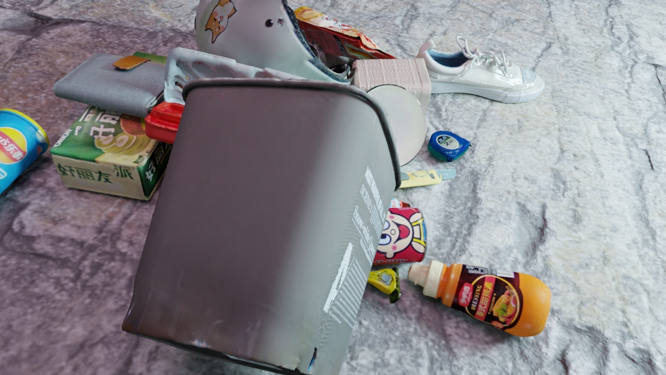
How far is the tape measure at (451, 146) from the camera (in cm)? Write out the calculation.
Endpoints: (430, 137), (463, 154)
True span: about 5.6 cm
Span in the image = sqrt((463 - 430)^2 + (154 - 137)^2) = 37 px
Focal length: about 480 px
Distance from the camera = focal length * true span / span in the image = 480 * 5.6 / 37 = 72.6 cm
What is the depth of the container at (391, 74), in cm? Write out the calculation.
Endpoints: (354, 61), (431, 90)
True span: about 12.9 cm
Span in the image = sqrt((431 - 354)^2 + (90 - 61)^2) = 82 px
Distance from the camera = focal length * true span / span in the image = 480 * 12.9 / 82 = 75.5 cm
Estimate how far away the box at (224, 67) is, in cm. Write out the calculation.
Endpoints: (148, 135), (279, 70)
True span: about 17.7 cm
Span in the image = sqrt((279 - 148)^2 + (135 - 70)^2) = 146 px
Distance from the camera = focal length * true span / span in the image = 480 * 17.7 / 146 = 58.2 cm
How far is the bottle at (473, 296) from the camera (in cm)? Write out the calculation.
Endpoints: (409, 268), (549, 314)
True span: about 16.2 cm
Span in the image = sqrt((549 - 409)^2 + (314 - 268)^2) = 147 px
Distance from the camera = focal length * true span / span in the image = 480 * 16.2 / 147 = 52.9 cm
